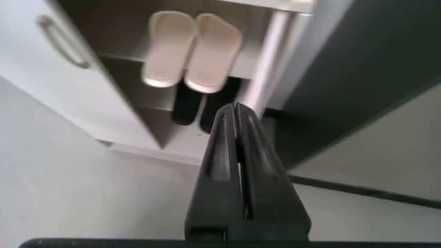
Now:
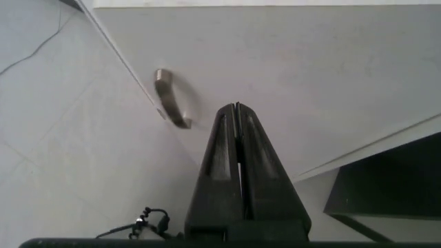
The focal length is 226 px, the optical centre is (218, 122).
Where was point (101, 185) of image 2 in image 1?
[59, 232]
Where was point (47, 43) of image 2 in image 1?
out of view
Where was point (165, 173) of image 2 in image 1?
[122, 198]
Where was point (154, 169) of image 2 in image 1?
[110, 198]
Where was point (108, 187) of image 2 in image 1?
[67, 231]
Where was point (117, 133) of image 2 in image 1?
[63, 176]
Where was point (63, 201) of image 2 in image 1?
out of view
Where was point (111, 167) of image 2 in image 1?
[65, 211]
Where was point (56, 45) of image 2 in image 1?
out of view
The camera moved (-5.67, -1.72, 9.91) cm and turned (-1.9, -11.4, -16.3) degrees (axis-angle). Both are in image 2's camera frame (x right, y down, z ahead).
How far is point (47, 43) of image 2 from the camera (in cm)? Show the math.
Same point in image 1: out of view, so can't triangulate
Depth by eye: about 111.3 cm
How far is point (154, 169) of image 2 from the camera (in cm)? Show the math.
Same point in image 1: (110, 198)
Lens distortion: small
Without the rotation = (110, 198) rotated by (1.9, 11.4, 16.3) degrees = (147, 160)
Disparity in y = 160 - 169 = -9 px, too small to triangulate
Depth by eye: about 84.8 cm
